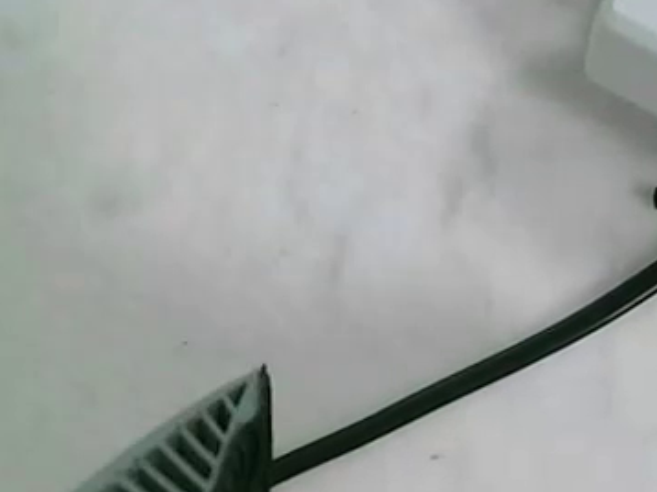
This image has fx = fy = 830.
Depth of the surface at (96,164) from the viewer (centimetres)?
18.6 centimetres
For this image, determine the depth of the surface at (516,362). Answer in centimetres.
16.3 centimetres
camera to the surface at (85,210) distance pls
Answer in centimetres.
18.4 centimetres
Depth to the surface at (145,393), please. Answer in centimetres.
17.5 centimetres
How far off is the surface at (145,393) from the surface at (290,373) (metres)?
0.031 metres
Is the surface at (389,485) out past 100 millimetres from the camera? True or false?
true
